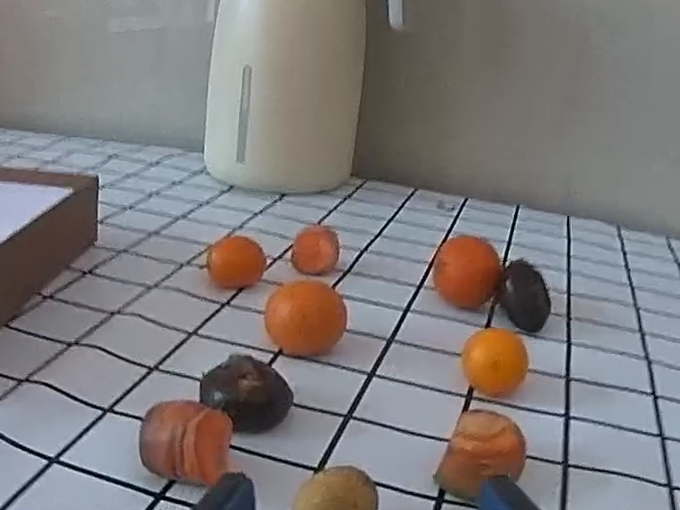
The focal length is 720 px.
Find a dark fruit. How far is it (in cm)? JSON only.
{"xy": [245, 389], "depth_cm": 28.9}
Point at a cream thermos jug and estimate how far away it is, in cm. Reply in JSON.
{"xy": [288, 49], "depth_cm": 55.7}
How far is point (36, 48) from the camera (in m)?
0.739
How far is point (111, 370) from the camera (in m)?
0.326
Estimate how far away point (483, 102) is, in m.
0.652
